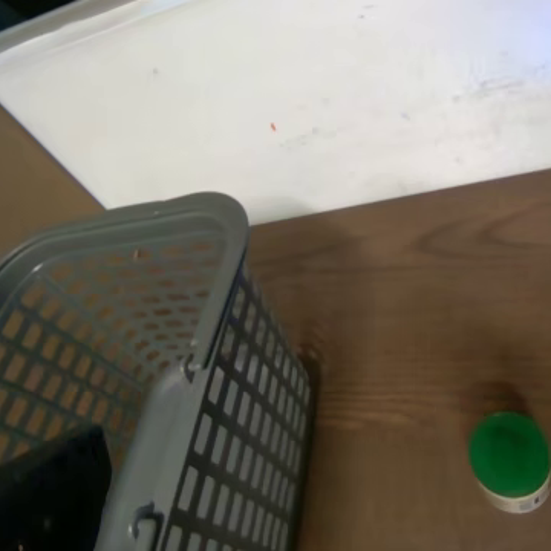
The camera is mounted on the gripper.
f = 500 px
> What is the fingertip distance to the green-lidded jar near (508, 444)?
About 367 mm.
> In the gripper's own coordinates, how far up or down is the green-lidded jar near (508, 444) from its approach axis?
238 mm down.
